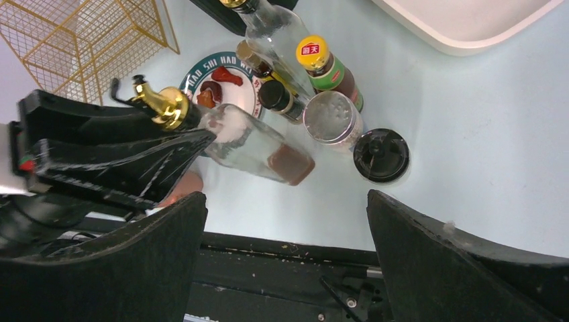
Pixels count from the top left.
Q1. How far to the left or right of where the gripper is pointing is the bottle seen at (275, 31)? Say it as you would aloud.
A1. Left one centimetre.

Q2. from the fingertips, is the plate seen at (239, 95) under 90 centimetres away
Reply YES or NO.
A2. YES.

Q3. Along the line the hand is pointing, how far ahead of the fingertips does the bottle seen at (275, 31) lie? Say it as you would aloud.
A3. Twenty centimetres.

